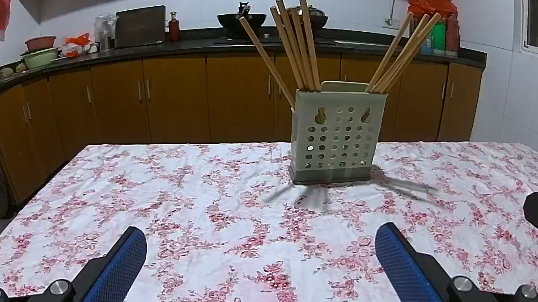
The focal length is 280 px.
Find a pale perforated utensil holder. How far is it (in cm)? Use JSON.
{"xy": [337, 121], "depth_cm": 36.8}
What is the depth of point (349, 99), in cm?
35.3
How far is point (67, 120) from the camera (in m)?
1.521
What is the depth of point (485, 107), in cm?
149.4
